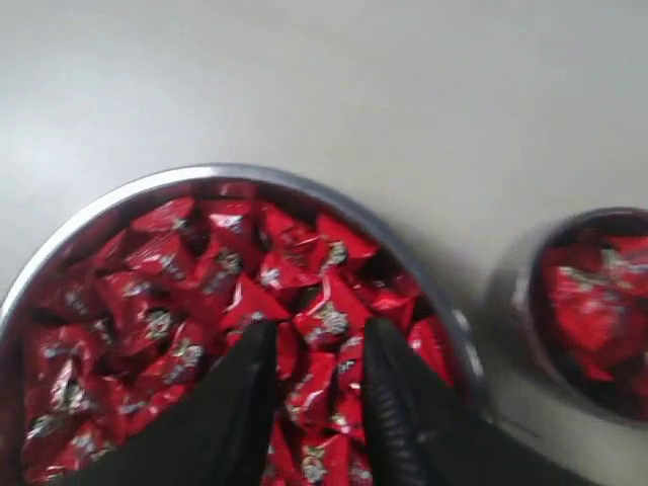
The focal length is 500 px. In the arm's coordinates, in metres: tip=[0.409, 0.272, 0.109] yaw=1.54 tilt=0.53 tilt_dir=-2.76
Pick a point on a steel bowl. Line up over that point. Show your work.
Steel bowl: at (95, 223)
Where the gripper would land: (376, 320)
Offset right in the image: about -0.133 m
Offset up in the image: about 0.045 m
Image right, in the arm's axes = (cos(yaw), sin(yaw)) = (cos(1.54), sin(1.54)) = (0.031, 1.000)
Image up, in the arm's axes = (-sin(yaw), cos(yaw)) = (-1.000, 0.031)
Move = offset right * image right + offset up * image up = -0.133 * (0.031, 1.000) + 0.045 * (-1.000, 0.031) = (-0.049, -0.132) m
New position = tip + move = (0.409, 0.272) + (-0.049, -0.132) = (0.360, 0.140) m
Length of the move = sqrt((-0.049)^2 + (-0.132)^2) = 0.141 m
Lined up to begin with (within 0.02 m)? 0.141 >= 0.02, so no
